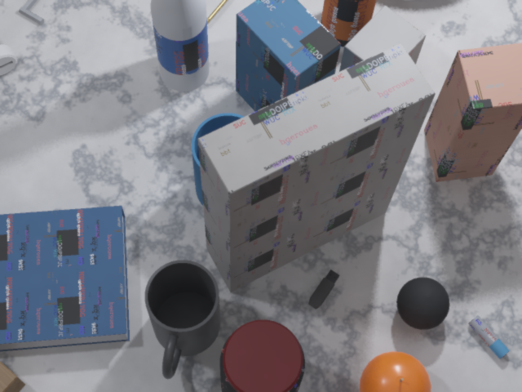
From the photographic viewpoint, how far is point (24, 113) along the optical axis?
1108mm

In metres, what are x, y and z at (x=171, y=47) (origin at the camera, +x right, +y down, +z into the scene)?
(-0.098, -0.163, 1.034)

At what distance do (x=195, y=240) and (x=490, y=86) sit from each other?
1.189 feet

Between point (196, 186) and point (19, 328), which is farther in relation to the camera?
point (196, 186)

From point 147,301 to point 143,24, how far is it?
1.306 feet

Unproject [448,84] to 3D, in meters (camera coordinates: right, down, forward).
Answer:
(0.198, -0.118, 0.993)

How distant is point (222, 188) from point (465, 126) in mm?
300

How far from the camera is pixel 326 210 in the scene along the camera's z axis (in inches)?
37.20

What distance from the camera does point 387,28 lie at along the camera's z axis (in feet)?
3.449

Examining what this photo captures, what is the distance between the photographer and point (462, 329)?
1024 millimetres

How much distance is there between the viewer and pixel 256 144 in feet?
2.574

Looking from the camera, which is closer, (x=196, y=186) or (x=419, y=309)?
(x=419, y=309)

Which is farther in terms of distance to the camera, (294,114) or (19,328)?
(19,328)

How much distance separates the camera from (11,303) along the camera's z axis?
988 millimetres

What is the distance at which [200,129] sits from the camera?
3.233 ft

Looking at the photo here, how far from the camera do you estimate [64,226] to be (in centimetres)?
102.1

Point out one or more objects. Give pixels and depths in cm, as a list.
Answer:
- box (310, 165): 80.5 cm
- USB stick (323, 290): 102.9 cm

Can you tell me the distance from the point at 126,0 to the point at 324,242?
15.71 inches
